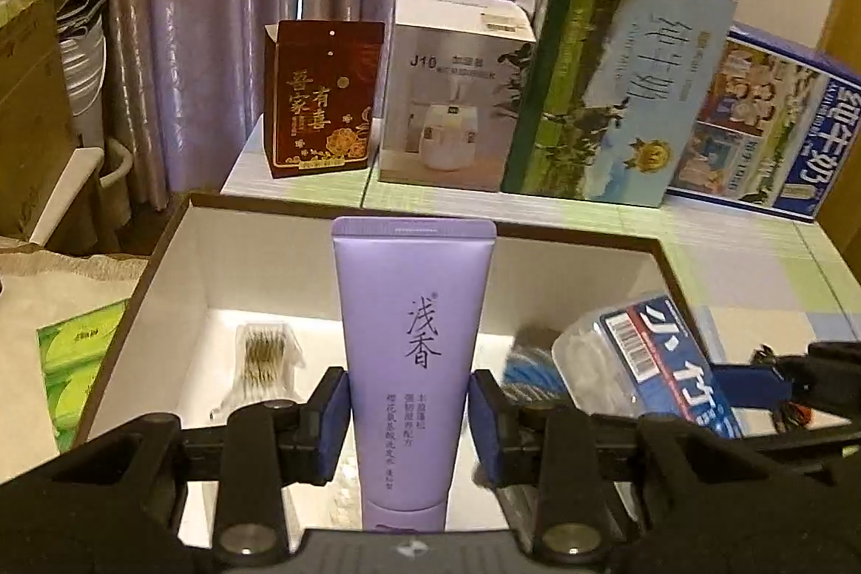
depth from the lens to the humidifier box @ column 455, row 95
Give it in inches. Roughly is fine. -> Roughly 21 in
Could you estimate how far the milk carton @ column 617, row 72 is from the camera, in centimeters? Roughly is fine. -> Roughly 50 cm
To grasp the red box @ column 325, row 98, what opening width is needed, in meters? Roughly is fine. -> Roughly 0.11 m
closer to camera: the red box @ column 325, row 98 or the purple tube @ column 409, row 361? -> The purple tube
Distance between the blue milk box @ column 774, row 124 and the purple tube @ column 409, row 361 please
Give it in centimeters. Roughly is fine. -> Roughly 66 cm
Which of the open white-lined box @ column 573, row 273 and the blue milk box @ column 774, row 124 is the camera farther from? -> The blue milk box
